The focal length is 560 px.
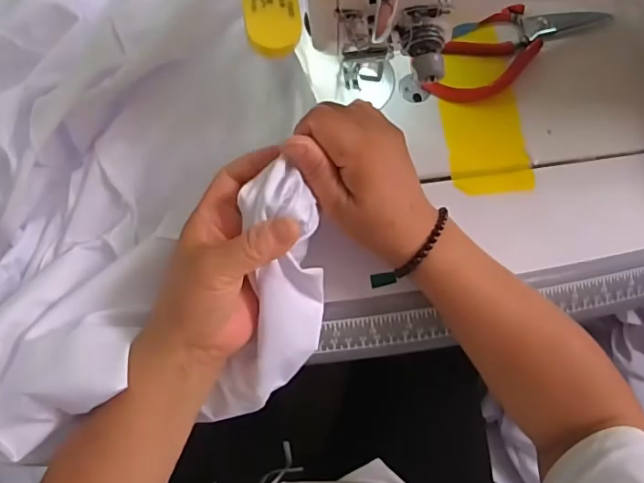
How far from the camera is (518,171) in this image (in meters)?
0.402

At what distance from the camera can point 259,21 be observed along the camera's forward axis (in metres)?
0.243

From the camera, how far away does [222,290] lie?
302 mm

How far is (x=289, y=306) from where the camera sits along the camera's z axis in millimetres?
329

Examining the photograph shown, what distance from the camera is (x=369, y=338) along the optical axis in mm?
394

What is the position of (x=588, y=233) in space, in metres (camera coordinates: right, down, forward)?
(0.197, -0.002, 0.382)

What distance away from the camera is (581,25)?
0.416 metres

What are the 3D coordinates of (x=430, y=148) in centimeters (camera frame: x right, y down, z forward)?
(8.1, -6.8, 40.9)

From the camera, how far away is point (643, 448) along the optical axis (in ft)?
0.932

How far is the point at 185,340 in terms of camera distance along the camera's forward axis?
0.307m

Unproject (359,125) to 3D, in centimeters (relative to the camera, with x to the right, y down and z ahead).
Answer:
(2.2, -6.6, 31.7)

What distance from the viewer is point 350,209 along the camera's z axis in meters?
0.319
